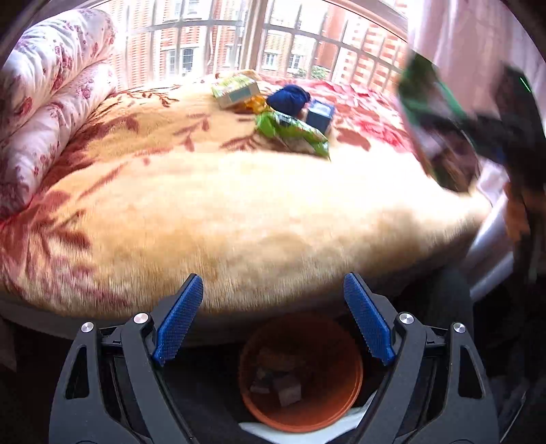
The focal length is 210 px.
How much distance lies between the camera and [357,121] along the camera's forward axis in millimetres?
500

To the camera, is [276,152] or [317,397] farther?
[317,397]

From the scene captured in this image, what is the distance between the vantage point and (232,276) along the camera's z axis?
0.160 m

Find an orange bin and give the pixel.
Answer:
(300, 372)

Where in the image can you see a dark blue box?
(320,114)

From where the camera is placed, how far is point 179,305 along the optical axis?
0.081 m

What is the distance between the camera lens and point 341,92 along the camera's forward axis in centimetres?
67.1

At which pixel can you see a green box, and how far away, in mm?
(235,89), 350 mm

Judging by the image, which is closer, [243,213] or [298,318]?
[243,213]

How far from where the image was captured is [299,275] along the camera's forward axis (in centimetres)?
17.6

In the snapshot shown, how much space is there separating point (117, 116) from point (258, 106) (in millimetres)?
301

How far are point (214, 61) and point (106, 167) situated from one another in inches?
27.20

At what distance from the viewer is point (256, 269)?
0.549 feet

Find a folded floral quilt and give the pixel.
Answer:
(42,100)

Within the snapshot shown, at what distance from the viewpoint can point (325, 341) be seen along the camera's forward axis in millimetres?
394

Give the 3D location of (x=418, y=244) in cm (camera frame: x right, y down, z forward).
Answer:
(18.3, 2.8, 22.2)

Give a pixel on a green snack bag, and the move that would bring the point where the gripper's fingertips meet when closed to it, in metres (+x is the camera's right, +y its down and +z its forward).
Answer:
(293,132), offset (0.028, -0.165, 0.154)

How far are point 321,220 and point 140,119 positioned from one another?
0.363m

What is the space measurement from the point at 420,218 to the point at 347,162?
0.149 metres

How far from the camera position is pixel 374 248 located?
197mm

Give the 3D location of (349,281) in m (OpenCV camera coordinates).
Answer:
(0.040, 0.032, 0.106)

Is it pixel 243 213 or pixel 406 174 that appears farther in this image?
pixel 406 174
